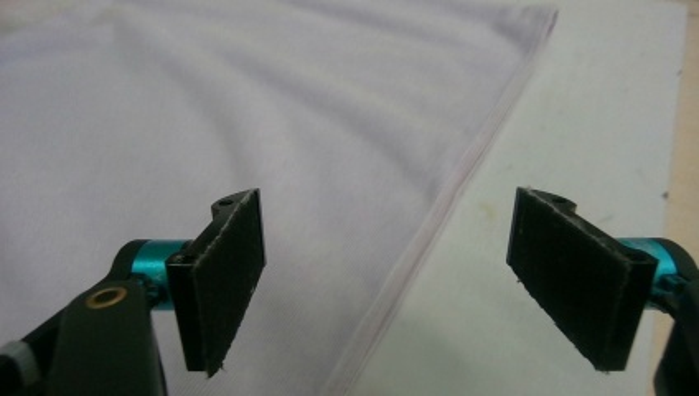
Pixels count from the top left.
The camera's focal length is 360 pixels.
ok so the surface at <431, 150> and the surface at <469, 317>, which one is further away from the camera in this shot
The surface at <431, 150> is the more distant one.

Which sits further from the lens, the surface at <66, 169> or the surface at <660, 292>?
It's the surface at <66, 169>.

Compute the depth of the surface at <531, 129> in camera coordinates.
About 206mm.

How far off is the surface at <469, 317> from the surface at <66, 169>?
Roughly 216mm in a straight line.

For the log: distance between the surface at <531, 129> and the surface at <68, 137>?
roughly 272mm

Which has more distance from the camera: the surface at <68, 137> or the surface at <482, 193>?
The surface at <68, 137> lies farther out.

